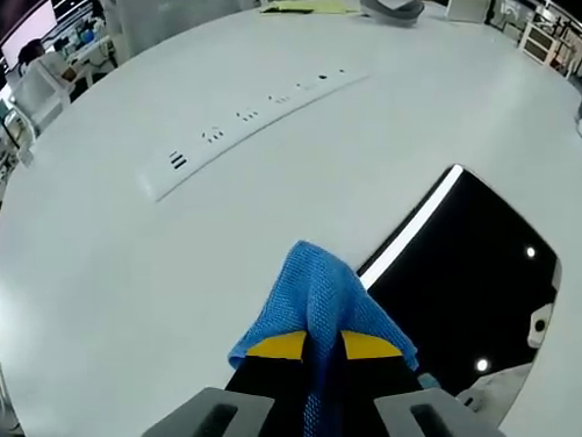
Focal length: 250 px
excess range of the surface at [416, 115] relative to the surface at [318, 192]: 0.05 m
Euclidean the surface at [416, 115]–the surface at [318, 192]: 0.16 m
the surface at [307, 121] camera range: 0.23 m
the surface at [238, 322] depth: 0.14 m
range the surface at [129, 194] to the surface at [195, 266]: 0.12 m
